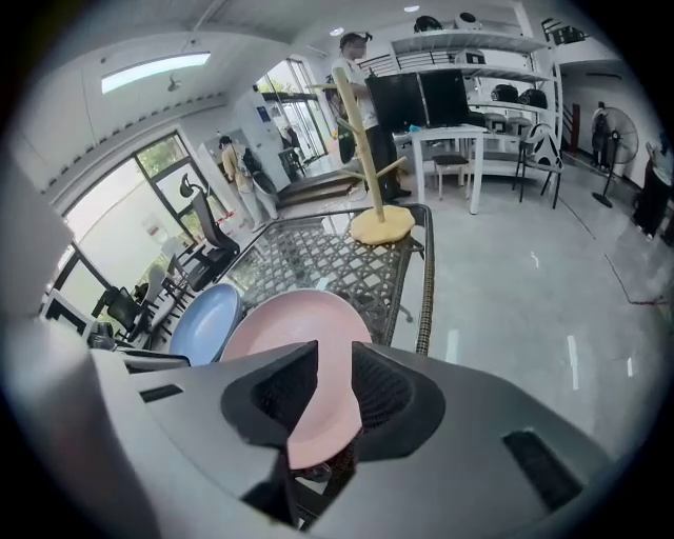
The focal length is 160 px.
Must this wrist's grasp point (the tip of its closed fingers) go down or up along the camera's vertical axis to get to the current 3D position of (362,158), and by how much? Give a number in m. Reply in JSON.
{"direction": "up", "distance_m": 0.260}

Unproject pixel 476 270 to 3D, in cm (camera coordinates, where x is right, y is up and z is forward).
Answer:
(89.7, -2.7, 83.2)

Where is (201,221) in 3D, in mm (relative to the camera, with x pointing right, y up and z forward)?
(-1301, 425, 1216)

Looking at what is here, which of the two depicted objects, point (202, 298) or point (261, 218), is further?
point (261, 218)

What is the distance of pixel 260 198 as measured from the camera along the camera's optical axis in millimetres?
2371

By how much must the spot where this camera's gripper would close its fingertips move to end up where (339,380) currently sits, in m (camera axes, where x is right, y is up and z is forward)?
(0.010, -0.090, 0.066)

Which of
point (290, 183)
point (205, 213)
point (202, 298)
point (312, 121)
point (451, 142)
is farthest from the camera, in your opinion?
point (312, 121)

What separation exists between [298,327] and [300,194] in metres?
3.168

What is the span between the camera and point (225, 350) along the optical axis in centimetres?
21.8

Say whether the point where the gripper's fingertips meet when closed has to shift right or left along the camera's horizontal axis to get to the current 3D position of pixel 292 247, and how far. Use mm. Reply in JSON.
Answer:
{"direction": "left", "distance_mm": 130}

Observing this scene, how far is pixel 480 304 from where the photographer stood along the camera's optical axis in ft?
2.272

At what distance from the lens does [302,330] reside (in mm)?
245

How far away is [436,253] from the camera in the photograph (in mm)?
1039

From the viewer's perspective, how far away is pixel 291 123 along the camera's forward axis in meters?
3.823

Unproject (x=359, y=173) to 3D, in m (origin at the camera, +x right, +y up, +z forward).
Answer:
(0.394, 1.660, 2.588)

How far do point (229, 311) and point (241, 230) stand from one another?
9.292 ft

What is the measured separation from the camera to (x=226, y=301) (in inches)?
13.89

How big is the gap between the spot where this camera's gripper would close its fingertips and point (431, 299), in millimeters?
175

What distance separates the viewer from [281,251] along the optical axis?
1.569ft

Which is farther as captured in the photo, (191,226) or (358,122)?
(191,226)

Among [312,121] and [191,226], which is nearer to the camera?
[191,226]

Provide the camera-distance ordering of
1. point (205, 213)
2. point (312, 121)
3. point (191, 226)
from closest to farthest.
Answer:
point (205, 213)
point (191, 226)
point (312, 121)

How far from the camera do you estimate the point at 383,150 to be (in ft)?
3.834

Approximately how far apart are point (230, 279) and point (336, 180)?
2587 millimetres

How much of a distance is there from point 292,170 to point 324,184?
5.821 feet

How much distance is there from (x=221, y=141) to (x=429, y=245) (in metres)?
3.155

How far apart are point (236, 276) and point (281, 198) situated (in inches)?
127.46
